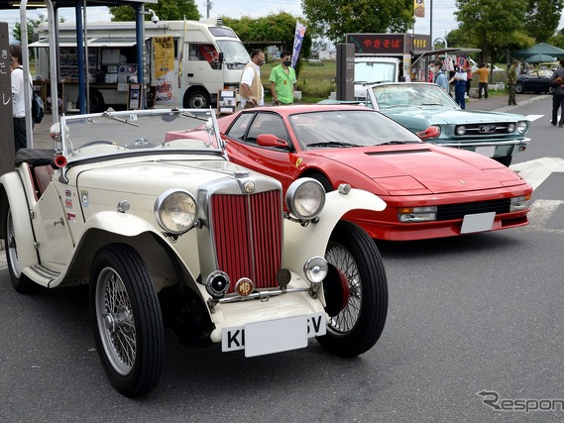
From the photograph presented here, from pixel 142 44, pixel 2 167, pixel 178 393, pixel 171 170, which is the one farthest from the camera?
pixel 142 44

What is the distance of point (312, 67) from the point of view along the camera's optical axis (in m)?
64.3

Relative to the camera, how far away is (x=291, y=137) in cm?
827

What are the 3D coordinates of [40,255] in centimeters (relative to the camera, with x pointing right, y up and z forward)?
(-180, -32, 591)

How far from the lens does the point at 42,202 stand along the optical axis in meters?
5.82

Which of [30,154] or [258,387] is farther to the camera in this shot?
[30,154]

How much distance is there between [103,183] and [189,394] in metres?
1.54

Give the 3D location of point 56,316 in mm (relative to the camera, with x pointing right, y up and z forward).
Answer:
(-1620, -753, 5687)

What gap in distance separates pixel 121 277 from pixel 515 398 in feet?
6.94

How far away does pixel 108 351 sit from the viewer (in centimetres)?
436

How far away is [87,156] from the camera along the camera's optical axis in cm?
550

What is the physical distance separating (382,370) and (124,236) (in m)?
1.65

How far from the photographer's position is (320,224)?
4600mm

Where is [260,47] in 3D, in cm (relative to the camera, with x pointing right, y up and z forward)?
(-129, 971, 4673)

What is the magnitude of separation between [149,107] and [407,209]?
16869 mm

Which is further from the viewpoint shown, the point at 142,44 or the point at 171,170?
the point at 142,44

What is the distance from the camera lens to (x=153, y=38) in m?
24.9

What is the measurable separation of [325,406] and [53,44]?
6.79m

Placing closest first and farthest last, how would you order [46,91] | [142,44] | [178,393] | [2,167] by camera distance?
1. [178,393]
2. [2,167]
3. [142,44]
4. [46,91]

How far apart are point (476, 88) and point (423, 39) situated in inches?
561

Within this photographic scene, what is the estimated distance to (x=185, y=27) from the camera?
24.9 meters

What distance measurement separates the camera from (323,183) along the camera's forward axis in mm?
7673
